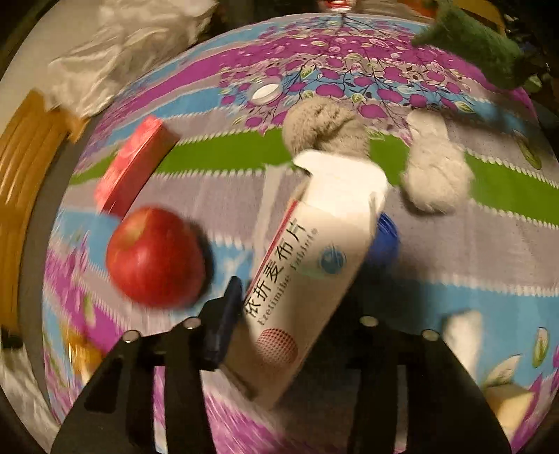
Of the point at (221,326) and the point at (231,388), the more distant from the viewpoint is the point at (231,388).
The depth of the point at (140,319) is 15.4 cm.
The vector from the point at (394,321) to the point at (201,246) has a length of 14.3 cm.
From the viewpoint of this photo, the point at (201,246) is 15.6 cm away.
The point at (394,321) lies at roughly 10.1 cm from the camera.
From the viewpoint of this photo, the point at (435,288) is 10.0 cm away.
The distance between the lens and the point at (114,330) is 16.0 cm.
